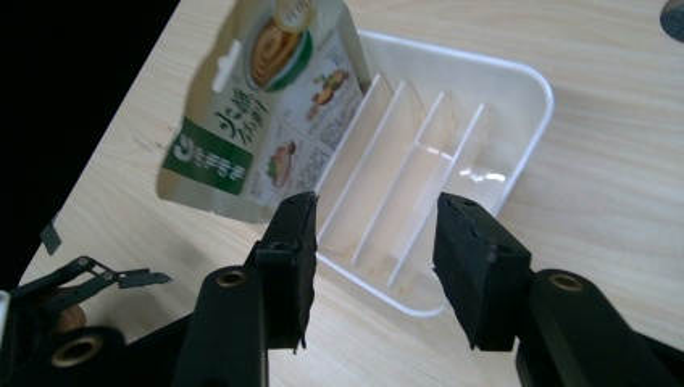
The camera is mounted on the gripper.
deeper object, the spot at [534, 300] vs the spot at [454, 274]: the spot at [454, 274]
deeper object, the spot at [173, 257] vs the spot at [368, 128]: the spot at [173, 257]
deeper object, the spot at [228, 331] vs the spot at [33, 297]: the spot at [33, 297]
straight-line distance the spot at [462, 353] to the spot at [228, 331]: 22.0 cm
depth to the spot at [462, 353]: 23.3 cm
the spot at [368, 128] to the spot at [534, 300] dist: 19.9 cm
